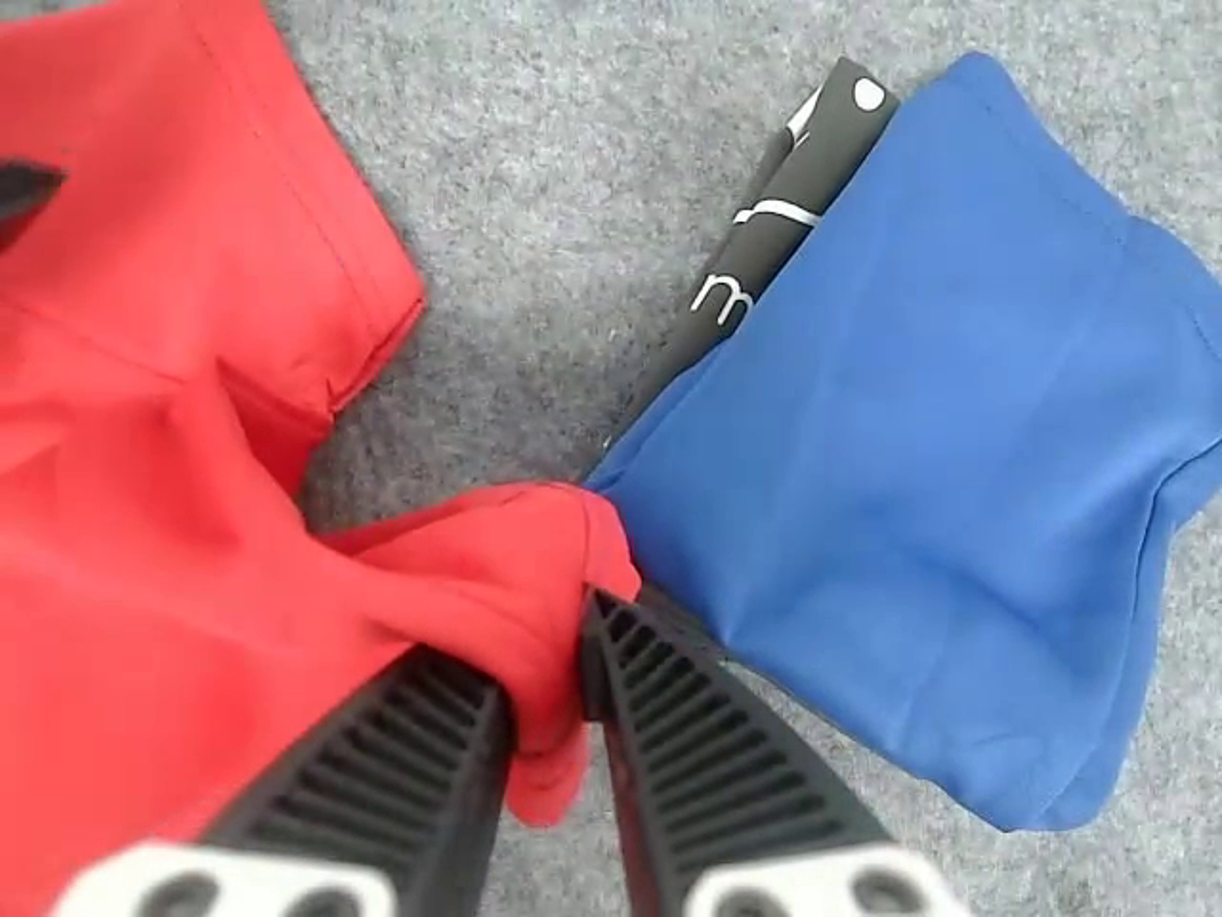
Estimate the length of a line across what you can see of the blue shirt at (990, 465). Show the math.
Real size: about 13.3 cm
Edge pixels: (775, 282), (1158, 607)
Size in the image = sqrt((1158 - 775)^2 + (607 - 282)^2) = 502 px
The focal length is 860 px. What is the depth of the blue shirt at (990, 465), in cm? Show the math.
Depth = focal length * real size / size in the image = 860 * 13.3 / 502 = 22.8 cm
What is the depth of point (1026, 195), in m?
0.240
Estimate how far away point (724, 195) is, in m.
0.258
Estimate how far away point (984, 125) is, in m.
0.238
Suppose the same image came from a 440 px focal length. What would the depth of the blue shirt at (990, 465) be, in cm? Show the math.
Depth = focal length * real size / size in the image = 440 * 13.3 / 502 = 11.7 cm
